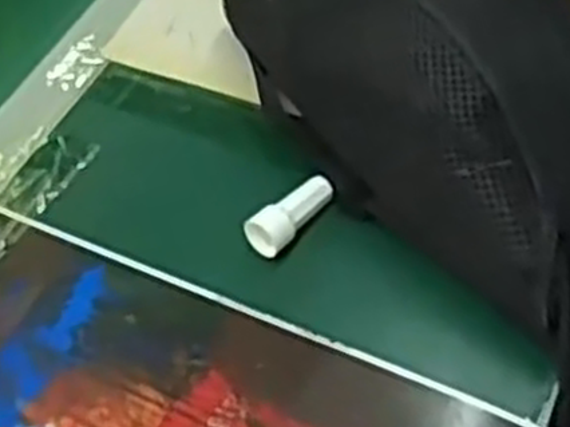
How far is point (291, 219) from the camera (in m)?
0.504
